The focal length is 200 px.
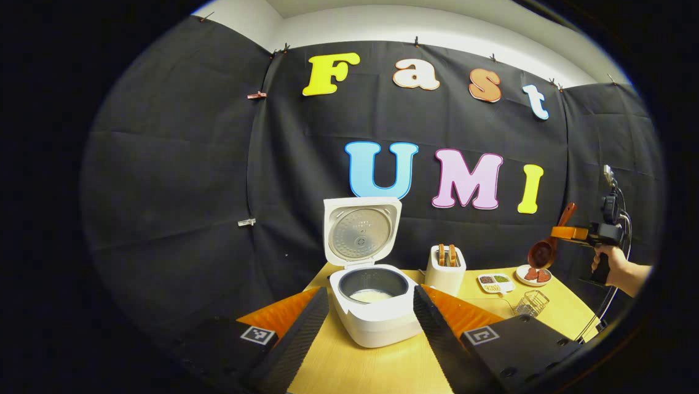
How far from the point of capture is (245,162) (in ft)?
2.862

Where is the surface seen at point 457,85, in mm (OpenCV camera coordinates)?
(517, -637, 723)

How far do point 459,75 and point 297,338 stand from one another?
1166 millimetres

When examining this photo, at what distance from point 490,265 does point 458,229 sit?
1.135 ft

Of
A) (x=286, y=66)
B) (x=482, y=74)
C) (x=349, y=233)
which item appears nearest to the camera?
(x=349, y=233)

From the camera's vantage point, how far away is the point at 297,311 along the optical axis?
104 millimetres

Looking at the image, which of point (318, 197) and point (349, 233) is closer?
point (349, 233)

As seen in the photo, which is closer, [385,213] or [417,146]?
[385,213]

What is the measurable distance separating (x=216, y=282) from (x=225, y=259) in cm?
13.4

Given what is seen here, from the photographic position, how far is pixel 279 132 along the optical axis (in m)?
0.898

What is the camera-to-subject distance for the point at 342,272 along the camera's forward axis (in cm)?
56.0

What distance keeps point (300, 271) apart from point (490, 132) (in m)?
1.294

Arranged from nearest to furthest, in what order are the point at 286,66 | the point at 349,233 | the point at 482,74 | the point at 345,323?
1. the point at 345,323
2. the point at 349,233
3. the point at 482,74
4. the point at 286,66

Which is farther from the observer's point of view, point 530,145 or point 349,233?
point 530,145

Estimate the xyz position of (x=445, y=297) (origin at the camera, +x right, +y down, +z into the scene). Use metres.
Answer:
(0.065, 0.079, 0.108)

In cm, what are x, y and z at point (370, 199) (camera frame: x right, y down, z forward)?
(5.8, 0.9, 54.3)

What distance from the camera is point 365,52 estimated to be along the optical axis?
78.6cm

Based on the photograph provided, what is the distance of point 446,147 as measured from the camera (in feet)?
2.598

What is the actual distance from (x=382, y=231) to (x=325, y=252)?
19.0 centimetres

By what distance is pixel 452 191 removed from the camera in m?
0.814

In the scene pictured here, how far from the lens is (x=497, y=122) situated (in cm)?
71.0

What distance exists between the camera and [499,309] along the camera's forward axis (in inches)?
15.90

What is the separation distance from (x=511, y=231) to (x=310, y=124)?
4.019ft
